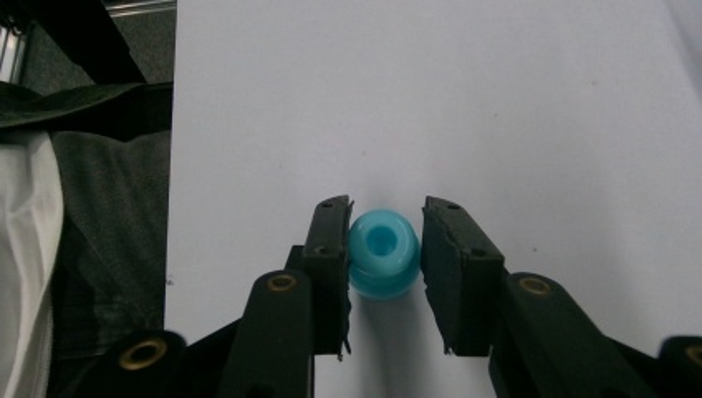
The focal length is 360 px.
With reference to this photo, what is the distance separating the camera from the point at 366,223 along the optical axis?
89 mm

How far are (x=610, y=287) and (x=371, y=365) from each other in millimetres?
83

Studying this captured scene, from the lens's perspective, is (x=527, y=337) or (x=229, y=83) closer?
(x=527, y=337)

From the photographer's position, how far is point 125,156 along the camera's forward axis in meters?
0.260

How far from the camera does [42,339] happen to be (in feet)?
0.690

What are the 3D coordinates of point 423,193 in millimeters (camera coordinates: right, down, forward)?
(27, -2, 133)

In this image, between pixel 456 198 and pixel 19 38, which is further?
pixel 19 38

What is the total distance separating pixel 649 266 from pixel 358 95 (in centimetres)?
12.0

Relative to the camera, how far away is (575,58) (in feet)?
0.478

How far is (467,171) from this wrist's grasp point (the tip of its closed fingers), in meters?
0.045

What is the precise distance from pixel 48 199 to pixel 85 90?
0.635 feet

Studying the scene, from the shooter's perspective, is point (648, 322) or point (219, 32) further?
point (219, 32)

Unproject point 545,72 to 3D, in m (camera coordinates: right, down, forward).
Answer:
(0.079, -0.051, 0.145)

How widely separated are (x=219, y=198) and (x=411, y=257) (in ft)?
0.278

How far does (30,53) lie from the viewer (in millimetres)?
1007

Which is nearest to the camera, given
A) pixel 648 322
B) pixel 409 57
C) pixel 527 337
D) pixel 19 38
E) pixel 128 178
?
pixel 527 337

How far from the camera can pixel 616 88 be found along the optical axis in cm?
14.0

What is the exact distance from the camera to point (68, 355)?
8.68 inches

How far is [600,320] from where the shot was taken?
11.5 centimetres

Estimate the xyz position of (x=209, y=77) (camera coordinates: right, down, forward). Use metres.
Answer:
(-0.062, -0.053, 0.157)

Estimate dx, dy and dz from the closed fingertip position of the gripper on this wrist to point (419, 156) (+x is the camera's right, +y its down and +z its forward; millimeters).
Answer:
(18, -23, 26)

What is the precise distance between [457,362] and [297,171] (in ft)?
0.286

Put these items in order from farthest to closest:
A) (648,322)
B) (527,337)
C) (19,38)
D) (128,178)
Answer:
(19,38)
(128,178)
(648,322)
(527,337)

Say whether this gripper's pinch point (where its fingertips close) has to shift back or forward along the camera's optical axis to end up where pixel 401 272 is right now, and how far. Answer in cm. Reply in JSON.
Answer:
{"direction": "back", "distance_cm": 2.5}

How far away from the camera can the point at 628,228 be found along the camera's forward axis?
123 mm

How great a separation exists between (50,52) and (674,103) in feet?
4.428

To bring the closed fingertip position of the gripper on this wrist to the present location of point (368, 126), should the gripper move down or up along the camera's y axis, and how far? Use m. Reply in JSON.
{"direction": "up", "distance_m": 0.035}
